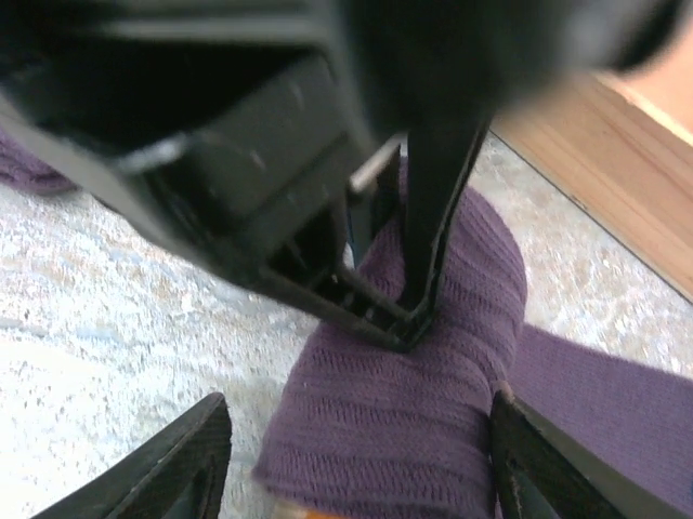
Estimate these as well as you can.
1. How far left or right, up or down, and forward or back must the fingertips move to reach the sock at (23, 172) (millimeters)?
left by 107; up by 40; forward by 60
2. Find: distance between gripper tips and the light wooden divided tray at (610, 137). Report lengths in millimeters. Number only.
152
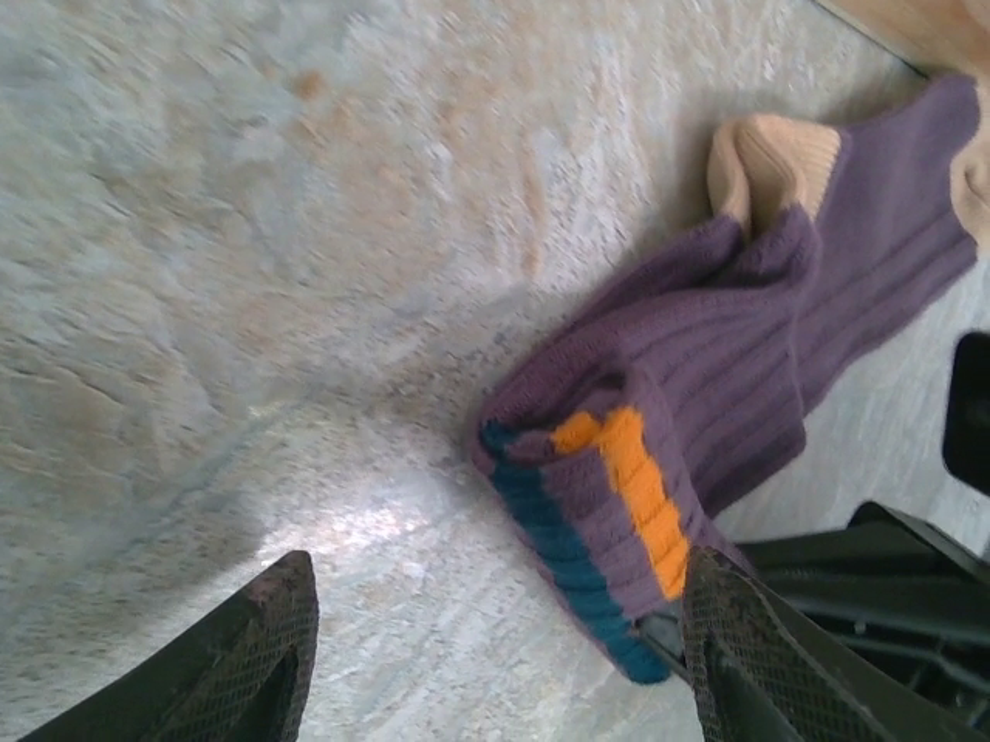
3. How far left or right, up or down, and forward or back must the fingertips move to reach the sock at (730, 340) (millimeters)?
right by 58; up by 11; forward by 69
